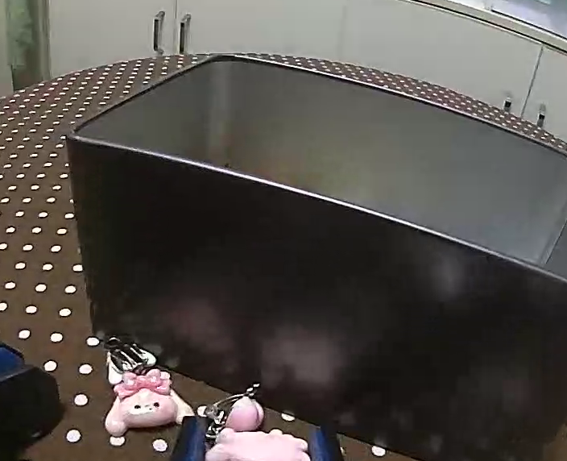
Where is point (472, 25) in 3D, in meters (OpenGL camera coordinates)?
(0.344, 0.386, -0.818)

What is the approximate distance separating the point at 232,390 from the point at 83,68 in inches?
48.30

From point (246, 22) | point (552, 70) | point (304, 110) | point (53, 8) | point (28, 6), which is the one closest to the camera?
point (304, 110)

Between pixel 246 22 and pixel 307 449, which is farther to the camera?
pixel 246 22

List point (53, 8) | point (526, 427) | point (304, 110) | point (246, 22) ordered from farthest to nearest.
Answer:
point (53, 8)
point (246, 22)
point (304, 110)
point (526, 427)

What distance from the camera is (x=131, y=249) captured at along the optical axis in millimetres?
119

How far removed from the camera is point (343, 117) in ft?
0.59

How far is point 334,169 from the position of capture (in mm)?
192

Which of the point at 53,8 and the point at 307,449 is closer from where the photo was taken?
the point at 307,449

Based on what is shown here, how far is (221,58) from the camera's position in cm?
17.9

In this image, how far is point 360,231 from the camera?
0.316ft

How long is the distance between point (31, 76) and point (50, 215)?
2392 mm

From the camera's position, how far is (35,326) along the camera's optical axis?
144mm

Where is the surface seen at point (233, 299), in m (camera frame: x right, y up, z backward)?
(-0.012, -0.016, -0.117)

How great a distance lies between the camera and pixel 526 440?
0.355 feet

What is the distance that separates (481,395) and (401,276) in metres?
0.04

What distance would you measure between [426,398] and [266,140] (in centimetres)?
12.0

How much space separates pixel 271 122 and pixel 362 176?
0.04 meters

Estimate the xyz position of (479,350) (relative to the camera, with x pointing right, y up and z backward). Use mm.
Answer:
(43, -25, -100)

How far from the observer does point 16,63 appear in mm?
2033

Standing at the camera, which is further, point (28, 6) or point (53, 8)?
point (28, 6)

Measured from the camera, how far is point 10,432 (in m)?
0.10

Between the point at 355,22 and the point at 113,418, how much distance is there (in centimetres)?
91.9
